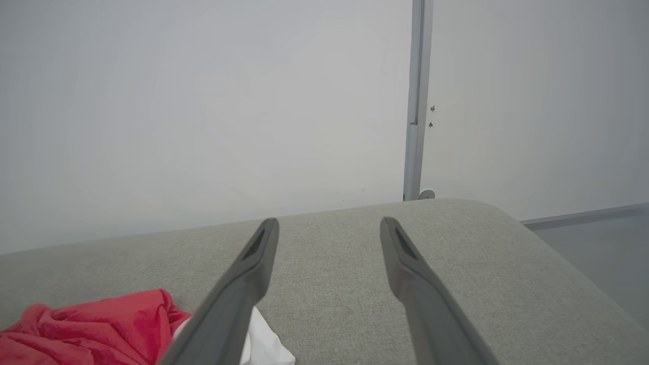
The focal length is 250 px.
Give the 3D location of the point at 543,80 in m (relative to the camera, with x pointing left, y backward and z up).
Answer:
(-0.540, -0.596, 0.249)

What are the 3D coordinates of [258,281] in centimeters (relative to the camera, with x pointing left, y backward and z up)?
(2.2, -8.7, -3.4)

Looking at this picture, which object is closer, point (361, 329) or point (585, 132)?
point (361, 329)

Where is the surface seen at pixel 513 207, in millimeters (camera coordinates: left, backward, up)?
(-587, -761, -81)

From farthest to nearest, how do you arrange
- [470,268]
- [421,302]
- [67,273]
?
[67,273] > [470,268] > [421,302]

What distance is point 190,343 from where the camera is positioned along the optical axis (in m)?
0.060

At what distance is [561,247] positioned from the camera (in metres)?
0.847

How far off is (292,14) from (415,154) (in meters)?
0.425

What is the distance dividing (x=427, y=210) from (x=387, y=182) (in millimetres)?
184

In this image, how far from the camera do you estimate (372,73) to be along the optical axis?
0.499 m

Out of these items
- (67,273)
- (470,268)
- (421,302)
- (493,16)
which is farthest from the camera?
(493,16)

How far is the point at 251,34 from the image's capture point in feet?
1.467

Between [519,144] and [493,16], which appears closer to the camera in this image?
[493,16]

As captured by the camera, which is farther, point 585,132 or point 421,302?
point 585,132

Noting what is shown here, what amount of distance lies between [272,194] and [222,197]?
0.114 m

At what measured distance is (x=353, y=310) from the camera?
0.266m

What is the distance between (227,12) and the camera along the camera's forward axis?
429mm

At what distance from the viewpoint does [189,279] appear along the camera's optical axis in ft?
1.070

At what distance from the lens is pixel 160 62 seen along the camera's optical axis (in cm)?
45.0

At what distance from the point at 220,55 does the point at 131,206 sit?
1.323ft

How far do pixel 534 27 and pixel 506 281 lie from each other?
1.929ft

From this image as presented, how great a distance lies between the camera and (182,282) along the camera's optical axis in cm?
32.2

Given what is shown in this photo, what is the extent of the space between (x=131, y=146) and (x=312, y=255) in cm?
44.9
